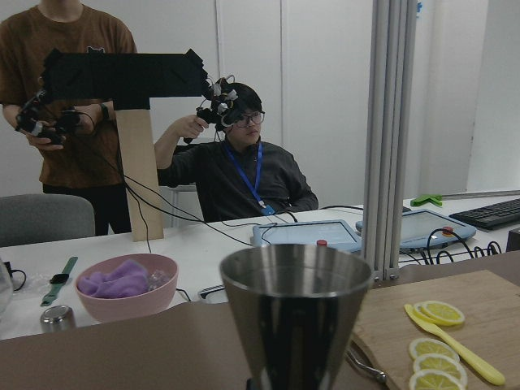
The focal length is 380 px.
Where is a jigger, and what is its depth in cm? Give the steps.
Pixel: (296, 321)
Endpoints: (233, 316), (357, 316)
Size in pixels = 357 - 233 = 124 px
Actual size ≈ 5.6 cm
Distance from the camera = focal length * actual size / size in pixels = 380 * 5.6 / 124 = 17.2 cm
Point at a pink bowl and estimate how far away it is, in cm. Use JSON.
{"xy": [126, 284], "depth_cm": 69.1}
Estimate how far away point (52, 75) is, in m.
0.99
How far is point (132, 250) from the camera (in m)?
1.09
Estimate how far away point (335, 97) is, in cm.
264.5
